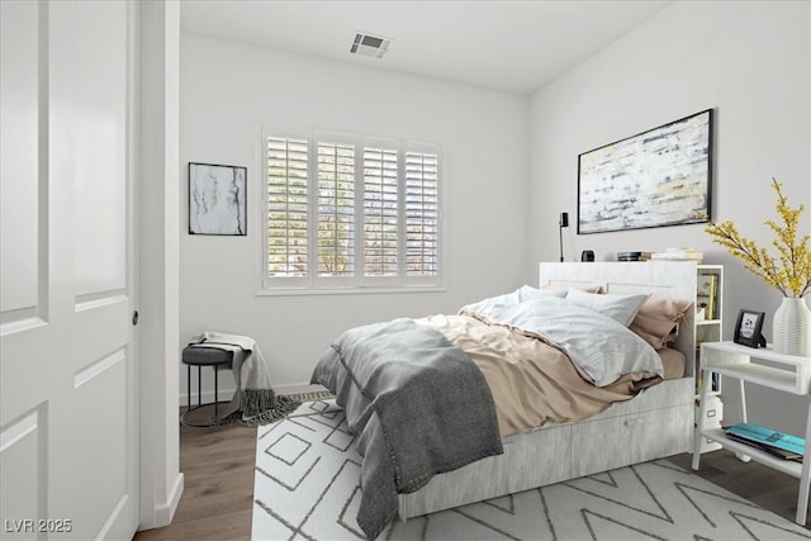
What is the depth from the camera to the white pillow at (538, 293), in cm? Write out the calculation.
Opposite edges: (516, 295), (567, 290)
Physical size across the view ≈ 40.3 cm
Size in the image = sqrt((567 - 516)^2 + (295 - 290)^2) = 51 px
Focal length ≈ 400 px
Distance = focal length * physical size / size in the image = 400 * 40.3 / 51 = 316.1 cm
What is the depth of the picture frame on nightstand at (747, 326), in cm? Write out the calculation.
Opposite edges: (751, 310), (751, 347)
Physical size across the view ≈ 21.1 cm
Size in the image = 347 - 310 = 37 px
Distance = focal length * physical size / size in the image = 400 * 21.1 / 37 = 228.1 cm
